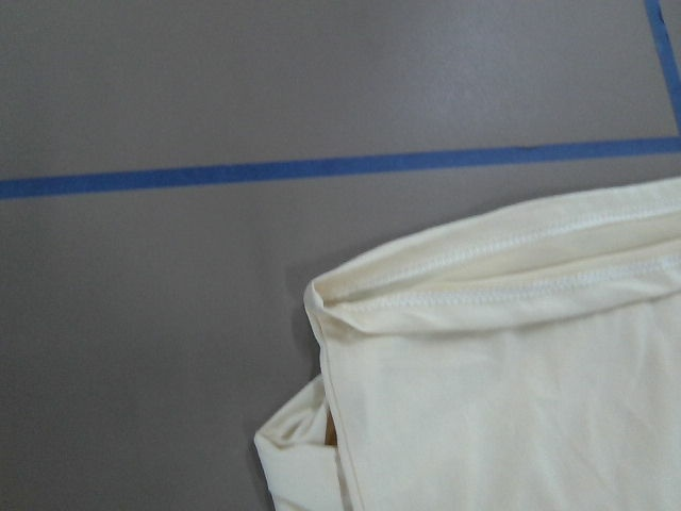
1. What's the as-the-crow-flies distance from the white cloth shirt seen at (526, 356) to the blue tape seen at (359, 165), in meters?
0.125 m
